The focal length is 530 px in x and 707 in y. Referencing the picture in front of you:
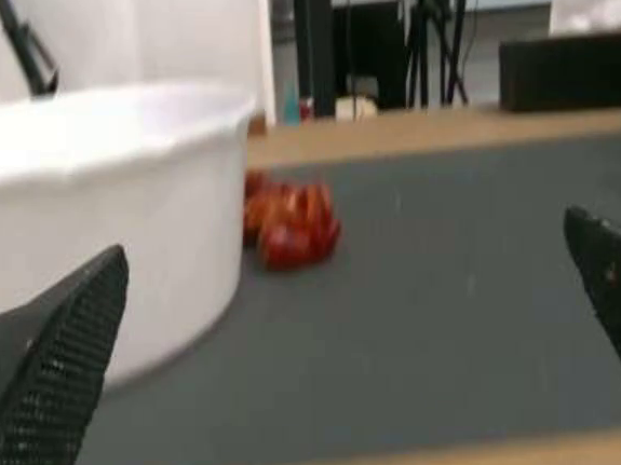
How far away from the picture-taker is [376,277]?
1.103ft

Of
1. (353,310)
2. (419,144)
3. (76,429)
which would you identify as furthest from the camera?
(419,144)

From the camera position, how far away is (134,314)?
251mm

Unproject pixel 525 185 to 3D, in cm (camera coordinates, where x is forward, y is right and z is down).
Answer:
(46.1, 18.8, -3.2)

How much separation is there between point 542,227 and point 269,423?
0.247m

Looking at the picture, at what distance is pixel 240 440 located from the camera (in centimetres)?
22.4

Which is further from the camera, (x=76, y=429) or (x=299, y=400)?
(x=299, y=400)

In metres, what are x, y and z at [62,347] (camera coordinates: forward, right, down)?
(0.090, -0.043, 0.015)

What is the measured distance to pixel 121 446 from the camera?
226 mm

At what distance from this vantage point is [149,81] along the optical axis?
75.0 centimetres

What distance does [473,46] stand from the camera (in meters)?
2.703

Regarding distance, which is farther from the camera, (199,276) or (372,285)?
(372,285)

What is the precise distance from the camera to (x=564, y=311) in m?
0.286

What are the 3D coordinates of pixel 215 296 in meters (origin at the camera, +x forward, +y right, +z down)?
(0.295, -0.053, 0.026)

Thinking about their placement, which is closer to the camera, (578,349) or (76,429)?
(76,429)

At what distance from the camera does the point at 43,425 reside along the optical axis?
0.084 m

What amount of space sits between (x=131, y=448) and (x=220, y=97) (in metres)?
0.198

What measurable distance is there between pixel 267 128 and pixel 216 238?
0.512 meters

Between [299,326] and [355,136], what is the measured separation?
1.371ft

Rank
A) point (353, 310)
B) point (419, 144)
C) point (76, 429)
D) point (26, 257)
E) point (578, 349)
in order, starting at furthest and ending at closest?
point (419, 144)
point (353, 310)
point (578, 349)
point (26, 257)
point (76, 429)

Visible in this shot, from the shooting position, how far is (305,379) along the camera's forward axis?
0.838ft

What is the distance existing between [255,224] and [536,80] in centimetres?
48.2

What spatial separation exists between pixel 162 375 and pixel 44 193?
3.69 inches
